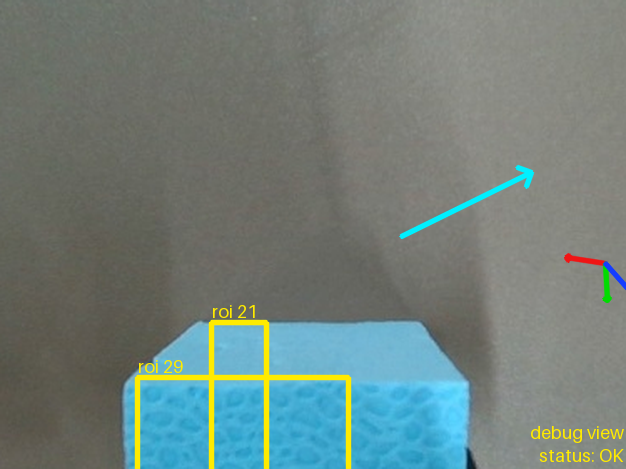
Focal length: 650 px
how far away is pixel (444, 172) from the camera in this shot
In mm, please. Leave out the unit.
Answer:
167
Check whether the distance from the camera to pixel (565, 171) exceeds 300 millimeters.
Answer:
no
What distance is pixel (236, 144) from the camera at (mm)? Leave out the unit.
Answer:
168
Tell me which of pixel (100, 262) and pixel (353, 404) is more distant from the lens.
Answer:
pixel (100, 262)
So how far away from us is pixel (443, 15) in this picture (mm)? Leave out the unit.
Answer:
165
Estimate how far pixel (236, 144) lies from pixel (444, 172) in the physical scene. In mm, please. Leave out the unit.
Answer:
54
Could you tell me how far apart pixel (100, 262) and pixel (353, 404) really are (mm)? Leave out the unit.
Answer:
90
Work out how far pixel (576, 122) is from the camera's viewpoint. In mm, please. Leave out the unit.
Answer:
165
